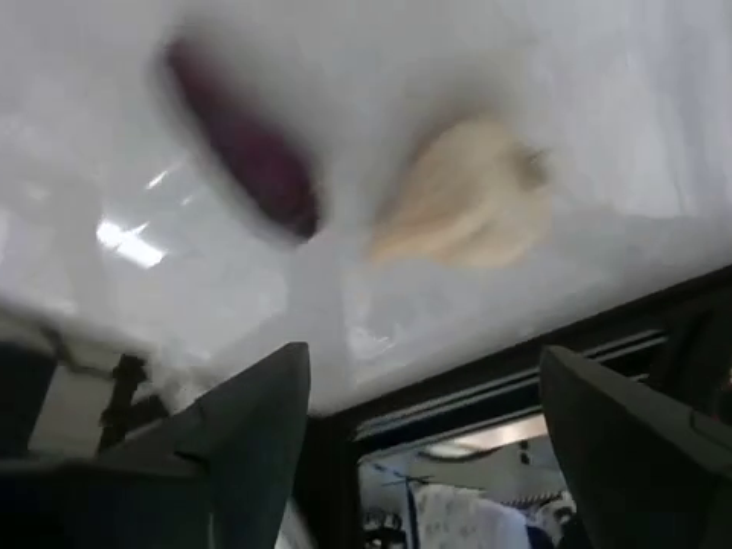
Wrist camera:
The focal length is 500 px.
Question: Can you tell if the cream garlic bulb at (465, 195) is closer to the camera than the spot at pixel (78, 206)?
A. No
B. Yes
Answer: B

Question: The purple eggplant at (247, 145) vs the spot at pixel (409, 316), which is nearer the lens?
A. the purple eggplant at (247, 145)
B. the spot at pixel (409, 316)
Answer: A

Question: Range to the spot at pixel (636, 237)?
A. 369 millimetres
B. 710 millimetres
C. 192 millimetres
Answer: C

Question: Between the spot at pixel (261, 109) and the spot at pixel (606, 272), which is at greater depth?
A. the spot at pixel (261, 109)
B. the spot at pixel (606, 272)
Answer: B

